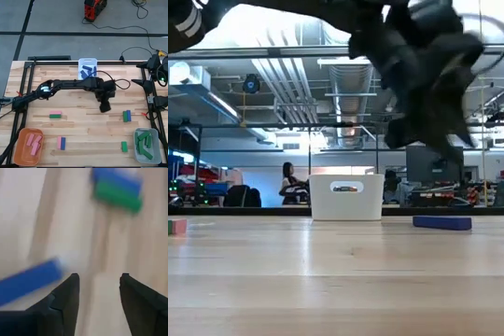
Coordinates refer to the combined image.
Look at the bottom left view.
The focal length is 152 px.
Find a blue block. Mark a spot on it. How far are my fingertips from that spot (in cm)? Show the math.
Where the fingertips would meet: pixel (100, 280), depth ≈ 11.0 cm
Blue block: pixel (24, 282), depth ≈ 16.7 cm
Forward = object depth - fingertip depth = 16.7 - 11.0 = 5.7 cm
Right of the fingertips ≈ -7.9 cm
Down from the fingertips ≈ 1.3 cm
Total distance = √(forward² + right² + down²) = √(5.7² + (-7.9)² + 1.3²) = 9.8 cm
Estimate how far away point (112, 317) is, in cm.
20.5
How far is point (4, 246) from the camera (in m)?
0.164
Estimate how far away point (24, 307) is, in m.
0.167
